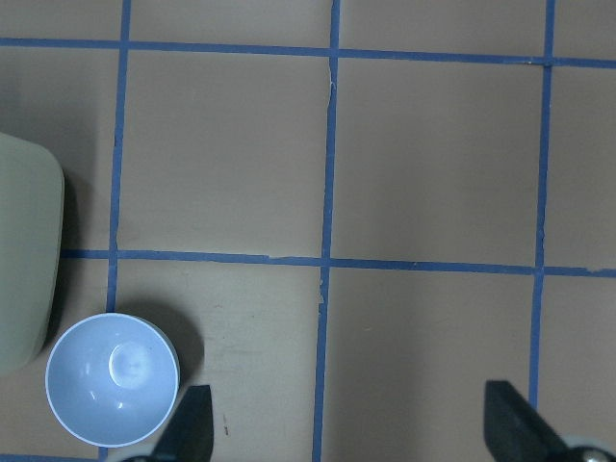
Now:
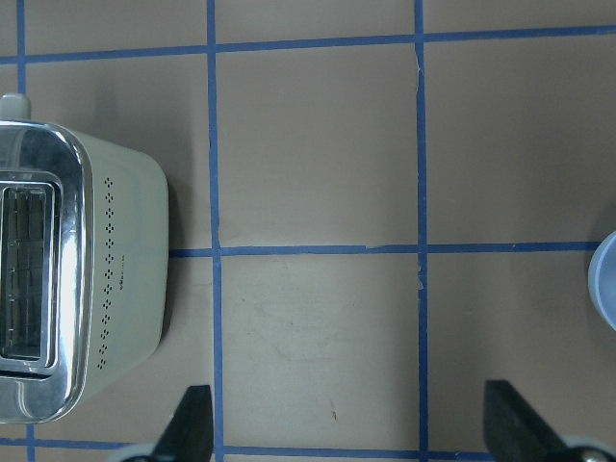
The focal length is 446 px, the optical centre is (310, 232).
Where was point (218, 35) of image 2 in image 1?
[132, 32]
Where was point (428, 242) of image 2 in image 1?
[331, 255]
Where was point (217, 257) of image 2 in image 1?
[113, 259]
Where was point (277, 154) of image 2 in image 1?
[184, 157]
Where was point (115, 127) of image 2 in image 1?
[16, 117]
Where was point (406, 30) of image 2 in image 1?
[322, 43]
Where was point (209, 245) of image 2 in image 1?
[106, 247]
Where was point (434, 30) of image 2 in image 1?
[349, 46]
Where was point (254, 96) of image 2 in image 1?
[164, 97]
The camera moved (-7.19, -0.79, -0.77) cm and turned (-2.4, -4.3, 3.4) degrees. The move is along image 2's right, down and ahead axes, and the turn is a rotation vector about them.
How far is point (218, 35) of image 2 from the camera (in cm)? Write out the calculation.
Same point in image 1: (132, 32)
Lens distortion: small
With the camera's turn undone = (132, 32) rotated by (2.4, 4.3, -3.4) degrees = (155, 25)
Shift in x = 155 - 218 = -63 px
Pixels from centre = 155 - 310 = -155 px
Depth = (focal length · move right - pixels from centre · move ahead) / shift = (446 · (-7.19) - (-155) · (-0.77)) / (-63) = (-3206.74 - 119.35) / (-63) = -3326.09 / (-63) = 52.8 cm
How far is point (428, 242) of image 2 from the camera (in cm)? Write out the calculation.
Same point in image 1: (331, 255)
Lens distortion: small
With the camera's turn undone = (331, 255) rotated by (2.4, 4.3, -3.4) degrees = (365, 234)
Shift in x = 365 - 428 = -63 px
Pixels from centre = 365 - 310 = 55 px
Depth = (focal length · move right - pixels from centre · move ahead) / shift = (446 · (-7.19) - 55 · (-0.77)) / (-63) = (-3206.74 - (-42.35)) / (-63) = -3164.39 / (-63) = 50.2 cm
